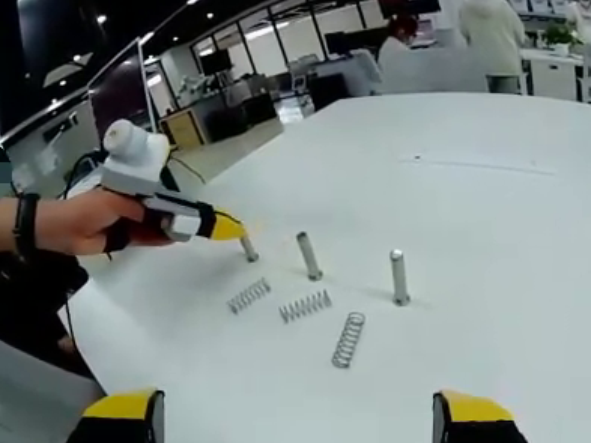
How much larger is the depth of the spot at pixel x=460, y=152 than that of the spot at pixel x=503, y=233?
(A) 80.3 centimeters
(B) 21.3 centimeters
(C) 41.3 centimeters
B
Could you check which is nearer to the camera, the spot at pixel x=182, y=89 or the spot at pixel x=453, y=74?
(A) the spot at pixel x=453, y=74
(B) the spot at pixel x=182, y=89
A
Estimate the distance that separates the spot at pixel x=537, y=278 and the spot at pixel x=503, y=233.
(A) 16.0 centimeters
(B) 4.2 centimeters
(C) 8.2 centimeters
C
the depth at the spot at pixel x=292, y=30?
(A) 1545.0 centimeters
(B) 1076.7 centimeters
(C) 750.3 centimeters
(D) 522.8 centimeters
D
